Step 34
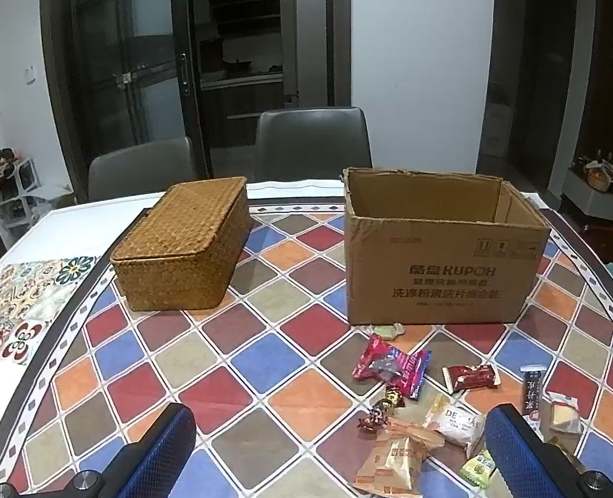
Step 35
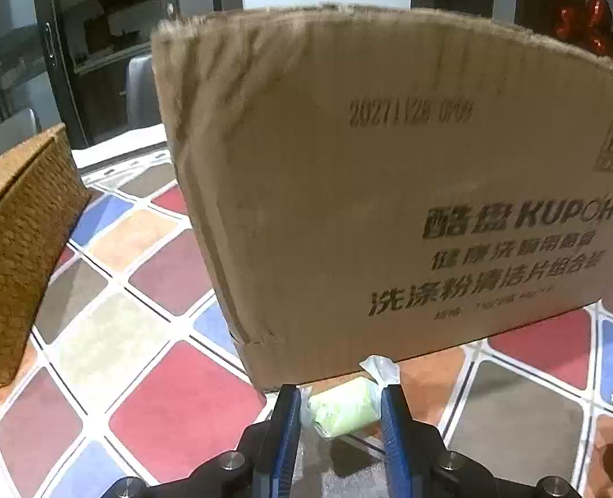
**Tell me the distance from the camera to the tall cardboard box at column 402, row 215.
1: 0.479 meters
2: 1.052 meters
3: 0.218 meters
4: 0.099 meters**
4

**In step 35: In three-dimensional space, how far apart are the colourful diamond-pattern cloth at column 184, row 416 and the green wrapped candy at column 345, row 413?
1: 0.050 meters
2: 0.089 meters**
2

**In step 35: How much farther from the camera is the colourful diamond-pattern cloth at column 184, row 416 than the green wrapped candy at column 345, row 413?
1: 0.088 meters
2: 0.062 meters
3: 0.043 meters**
3

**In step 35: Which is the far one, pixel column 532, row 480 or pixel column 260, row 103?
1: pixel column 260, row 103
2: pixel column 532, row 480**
2

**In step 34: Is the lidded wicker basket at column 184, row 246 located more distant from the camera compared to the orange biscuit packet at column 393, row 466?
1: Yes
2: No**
1

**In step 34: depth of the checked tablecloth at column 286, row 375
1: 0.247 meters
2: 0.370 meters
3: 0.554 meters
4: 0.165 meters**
2

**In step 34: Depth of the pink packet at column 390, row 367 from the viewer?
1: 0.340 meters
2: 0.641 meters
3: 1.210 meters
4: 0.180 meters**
1

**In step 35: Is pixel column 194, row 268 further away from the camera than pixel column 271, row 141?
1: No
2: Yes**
2

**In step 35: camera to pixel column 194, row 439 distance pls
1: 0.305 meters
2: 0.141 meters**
2

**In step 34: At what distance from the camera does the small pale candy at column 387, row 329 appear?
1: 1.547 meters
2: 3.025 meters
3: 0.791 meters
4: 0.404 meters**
4

